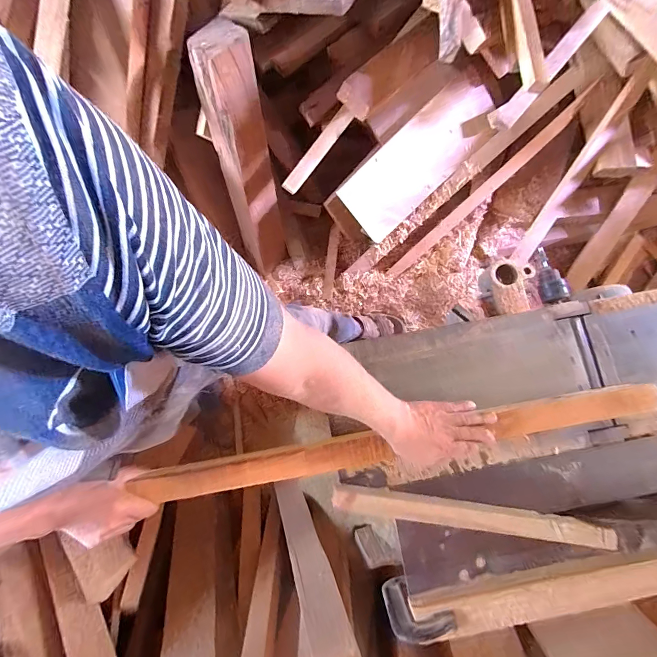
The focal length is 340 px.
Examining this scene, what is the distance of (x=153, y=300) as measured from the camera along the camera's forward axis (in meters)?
0.17

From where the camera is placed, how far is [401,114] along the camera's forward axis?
105.4 centimetres

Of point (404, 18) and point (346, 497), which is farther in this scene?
point (404, 18)

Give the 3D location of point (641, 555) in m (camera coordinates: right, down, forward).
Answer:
(0.523, 0.379, 0.572)

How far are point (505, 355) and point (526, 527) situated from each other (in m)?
0.29

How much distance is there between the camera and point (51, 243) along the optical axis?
124mm

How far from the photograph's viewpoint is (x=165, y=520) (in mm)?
1081

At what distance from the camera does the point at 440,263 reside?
1.19 m

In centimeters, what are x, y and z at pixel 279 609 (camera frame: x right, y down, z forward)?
(-11.0, 63.3, 77.1)

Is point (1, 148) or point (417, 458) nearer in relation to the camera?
point (1, 148)

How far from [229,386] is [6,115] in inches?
48.63

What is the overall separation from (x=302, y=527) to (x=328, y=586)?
19.1 cm

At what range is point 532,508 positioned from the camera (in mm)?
597

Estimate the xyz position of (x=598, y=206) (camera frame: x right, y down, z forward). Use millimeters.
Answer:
(1042, -471, 1321)

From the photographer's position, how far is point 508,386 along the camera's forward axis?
0.64 m

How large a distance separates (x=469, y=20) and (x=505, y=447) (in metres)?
1.07

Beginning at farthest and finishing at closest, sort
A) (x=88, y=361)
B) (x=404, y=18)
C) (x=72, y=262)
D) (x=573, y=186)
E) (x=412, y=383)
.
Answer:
1. (x=573, y=186)
2. (x=404, y=18)
3. (x=412, y=383)
4. (x=88, y=361)
5. (x=72, y=262)

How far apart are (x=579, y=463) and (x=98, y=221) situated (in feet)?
2.54

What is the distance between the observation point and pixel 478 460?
614mm

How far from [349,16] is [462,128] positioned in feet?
1.54

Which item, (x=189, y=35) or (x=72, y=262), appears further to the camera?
(x=189, y=35)

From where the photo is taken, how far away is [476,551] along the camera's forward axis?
0.58 metres

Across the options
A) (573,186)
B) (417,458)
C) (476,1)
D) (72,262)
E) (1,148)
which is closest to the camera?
(1,148)
